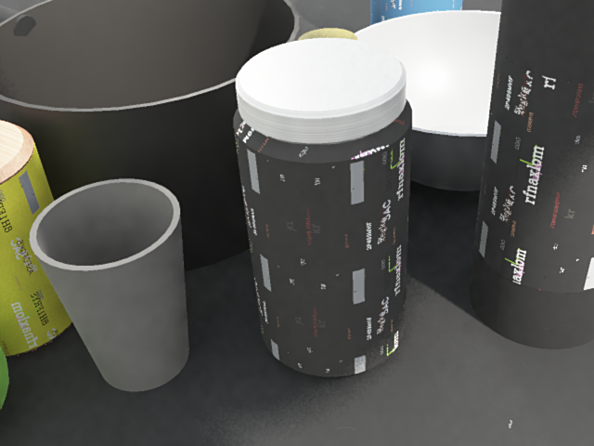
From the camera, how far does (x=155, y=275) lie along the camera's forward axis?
31.6 cm

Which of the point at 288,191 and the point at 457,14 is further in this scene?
the point at 457,14

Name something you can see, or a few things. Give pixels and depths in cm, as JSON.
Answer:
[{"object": "jar", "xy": [327, 200], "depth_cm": 28.8}]

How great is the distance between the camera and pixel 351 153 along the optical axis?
10.94 inches

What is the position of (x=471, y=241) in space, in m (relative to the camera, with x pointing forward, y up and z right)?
(0.439, -0.011, 0.108)

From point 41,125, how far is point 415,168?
0.217 m

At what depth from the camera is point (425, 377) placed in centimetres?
35.8

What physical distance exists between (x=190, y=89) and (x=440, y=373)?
31.8cm

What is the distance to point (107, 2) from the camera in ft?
1.695

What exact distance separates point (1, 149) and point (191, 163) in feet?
0.317

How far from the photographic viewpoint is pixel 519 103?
0.985 feet

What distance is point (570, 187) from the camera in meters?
0.306

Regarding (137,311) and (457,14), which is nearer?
(137,311)

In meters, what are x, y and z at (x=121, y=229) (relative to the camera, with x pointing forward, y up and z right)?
(0.364, -0.004, -0.090)

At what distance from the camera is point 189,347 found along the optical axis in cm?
38.4

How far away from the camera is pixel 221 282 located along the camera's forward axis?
0.424 metres

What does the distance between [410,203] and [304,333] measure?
6.53 inches

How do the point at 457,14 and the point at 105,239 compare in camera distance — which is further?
the point at 457,14
